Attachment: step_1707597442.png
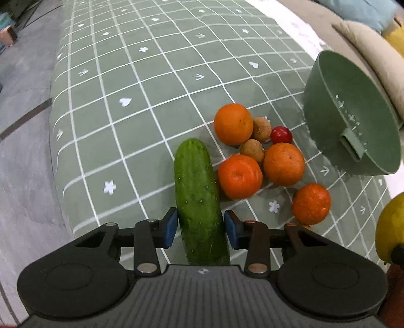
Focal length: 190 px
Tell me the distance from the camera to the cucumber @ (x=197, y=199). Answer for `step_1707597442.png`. It's about 0.142 meters away.
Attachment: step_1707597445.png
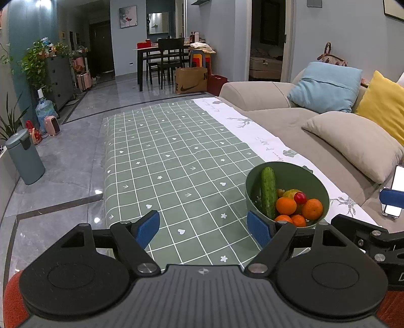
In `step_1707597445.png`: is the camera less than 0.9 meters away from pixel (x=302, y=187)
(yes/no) yes
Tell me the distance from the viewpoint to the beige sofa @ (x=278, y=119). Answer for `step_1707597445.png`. The depth is 0.843 meters.
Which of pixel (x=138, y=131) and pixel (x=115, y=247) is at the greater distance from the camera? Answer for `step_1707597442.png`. The farther one is pixel (x=138, y=131).
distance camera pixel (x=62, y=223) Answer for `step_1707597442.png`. Estimated at 0.500 meters.
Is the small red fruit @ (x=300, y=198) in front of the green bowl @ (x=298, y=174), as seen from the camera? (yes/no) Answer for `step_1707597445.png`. yes
